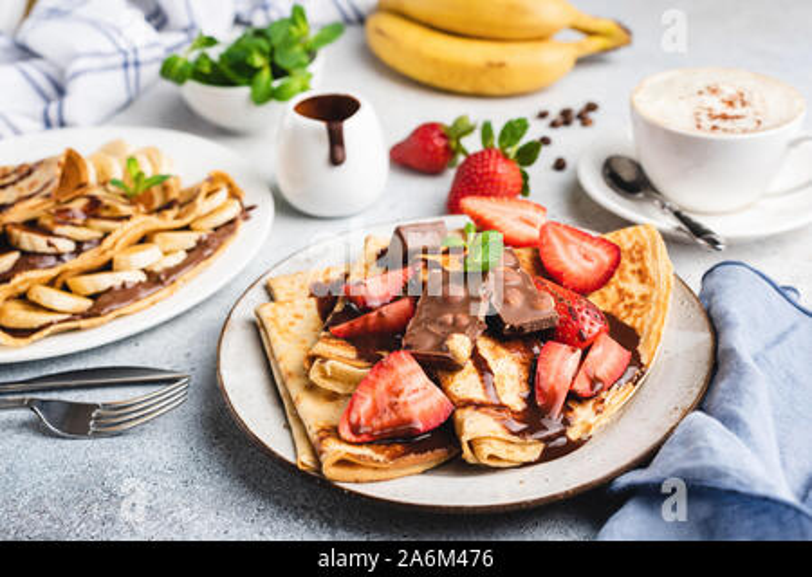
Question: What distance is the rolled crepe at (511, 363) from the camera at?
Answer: around 608 millimetres

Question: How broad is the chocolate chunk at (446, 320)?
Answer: around 34 millimetres

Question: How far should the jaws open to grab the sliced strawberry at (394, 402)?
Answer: around 37 millimetres

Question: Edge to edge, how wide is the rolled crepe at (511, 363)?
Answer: around 96 millimetres

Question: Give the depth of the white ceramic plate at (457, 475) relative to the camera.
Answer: around 568 millimetres

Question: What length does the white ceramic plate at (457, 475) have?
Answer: around 221 millimetres

